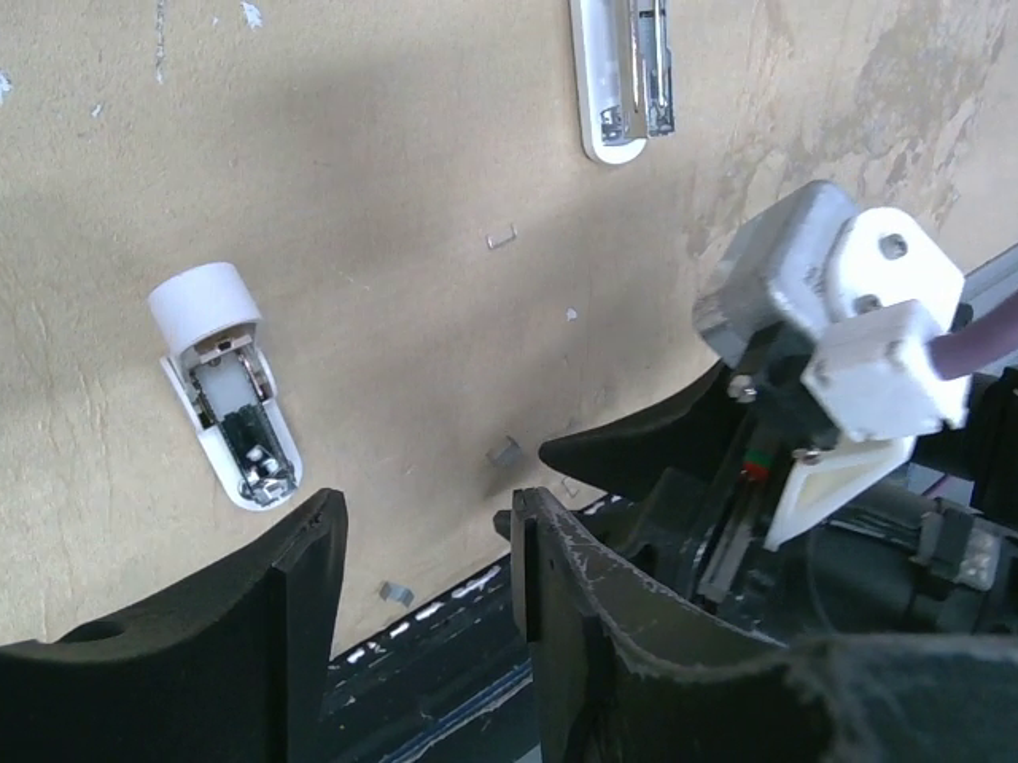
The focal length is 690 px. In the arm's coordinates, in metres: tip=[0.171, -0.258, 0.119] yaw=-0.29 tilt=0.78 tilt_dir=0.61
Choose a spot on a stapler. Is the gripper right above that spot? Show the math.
Stapler: at (231, 396)
Where the gripper would land: (285, 393)
Gap right in the picture ≈ -0.022 m
Gap up in the picture ≈ 0.007 m
Picture right, in the arm's axes = (cos(yaw), sin(yaw)) = (cos(-0.29), sin(-0.29)) = (0.958, -0.286)
Picture up, in the arm's axes = (-sin(yaw), cos(yaw)) = (0.286, 0.958)
Move = gap right × picture right + gap up × picture up = -0.022 × (0.958, -0.286) + 0.007 × (0.286, 0.958) = (-0.019, 0.013) m
Target = tip + move = (0.171, -0.258) + (-0.019, 0.013) = (0.152, -0.245) m
Distance to move = √((-0.019)² + 0.013²) = 0.023 m
Lined up (within 0.02 m)? 0.023 ≥ 0.02, so no
